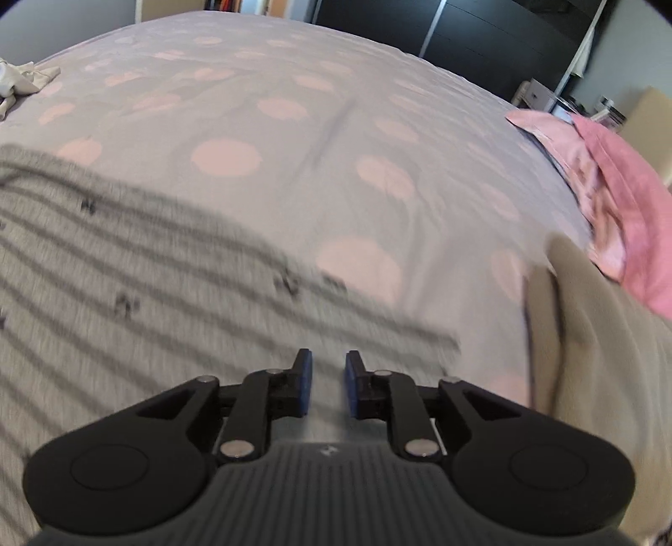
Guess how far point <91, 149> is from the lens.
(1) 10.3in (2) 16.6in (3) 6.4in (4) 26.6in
1
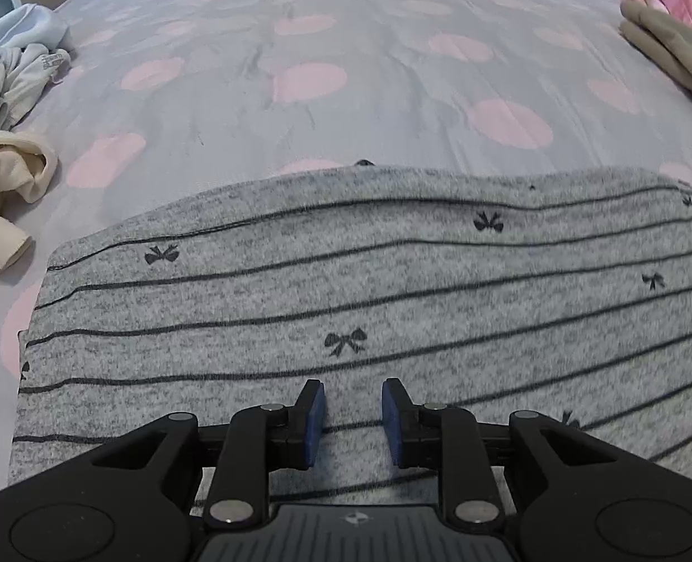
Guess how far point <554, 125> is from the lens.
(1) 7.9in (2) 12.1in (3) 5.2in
2
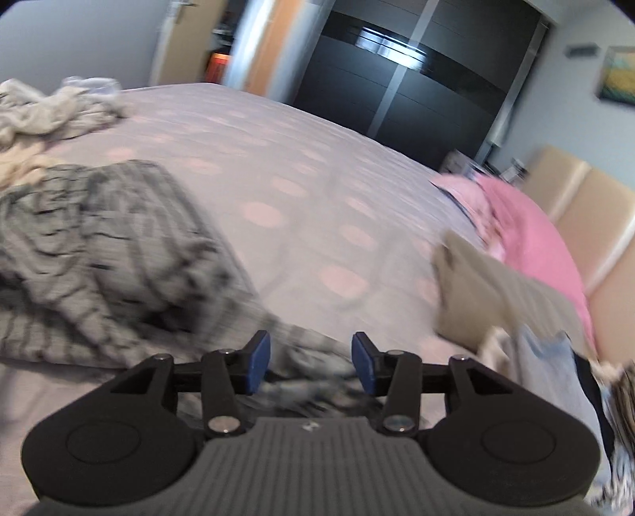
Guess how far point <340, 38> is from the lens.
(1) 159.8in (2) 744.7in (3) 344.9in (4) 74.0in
4
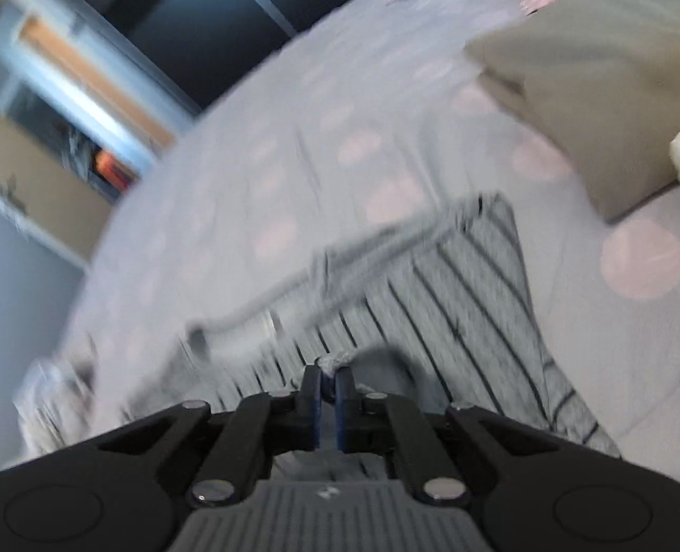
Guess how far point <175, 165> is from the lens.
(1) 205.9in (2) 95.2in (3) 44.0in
3
